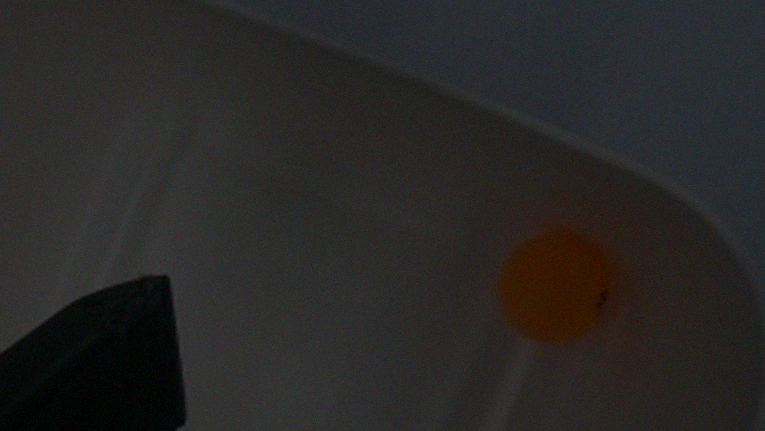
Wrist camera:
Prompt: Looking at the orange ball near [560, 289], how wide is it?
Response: About 4.2 cm.

